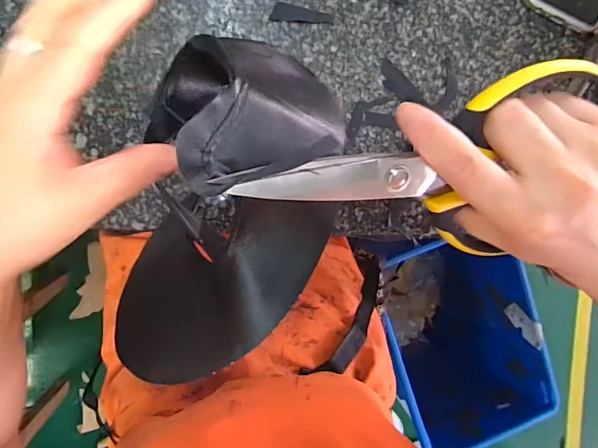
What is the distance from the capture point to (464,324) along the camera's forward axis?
3.371 ft

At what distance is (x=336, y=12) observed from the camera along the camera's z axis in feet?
1.22

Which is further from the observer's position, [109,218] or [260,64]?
[109,218]

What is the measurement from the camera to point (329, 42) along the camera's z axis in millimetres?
371

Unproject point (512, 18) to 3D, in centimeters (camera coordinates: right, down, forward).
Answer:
(19.3, -18.7, 39.9)

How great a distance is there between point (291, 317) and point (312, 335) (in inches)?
1.20

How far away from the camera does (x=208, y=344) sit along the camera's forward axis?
0.748 feet

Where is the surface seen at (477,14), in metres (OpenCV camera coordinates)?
(0.159, -0.188, 0.393)

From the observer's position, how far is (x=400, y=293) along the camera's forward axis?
3.701 feet

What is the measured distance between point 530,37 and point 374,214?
8.59 inches

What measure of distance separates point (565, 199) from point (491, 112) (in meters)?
0.05

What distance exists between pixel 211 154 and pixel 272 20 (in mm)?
227

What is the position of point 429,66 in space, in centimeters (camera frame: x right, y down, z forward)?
(11.6, -13.9, 38.9)

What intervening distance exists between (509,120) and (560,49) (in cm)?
27.6

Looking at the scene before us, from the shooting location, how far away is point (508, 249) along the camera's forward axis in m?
0.25

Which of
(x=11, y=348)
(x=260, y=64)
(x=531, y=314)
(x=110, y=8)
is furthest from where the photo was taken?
(x=531, y=314)

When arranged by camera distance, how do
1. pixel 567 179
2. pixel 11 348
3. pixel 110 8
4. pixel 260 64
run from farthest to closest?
pixel 11 348 > pixel 260 64 > pixel 567 179 > pixel 110 8

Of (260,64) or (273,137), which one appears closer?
(273,137)

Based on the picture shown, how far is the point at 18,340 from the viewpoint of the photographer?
0.908ft

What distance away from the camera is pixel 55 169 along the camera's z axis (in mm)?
184

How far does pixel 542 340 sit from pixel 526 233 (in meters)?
0.73

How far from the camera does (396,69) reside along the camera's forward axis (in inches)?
15.14
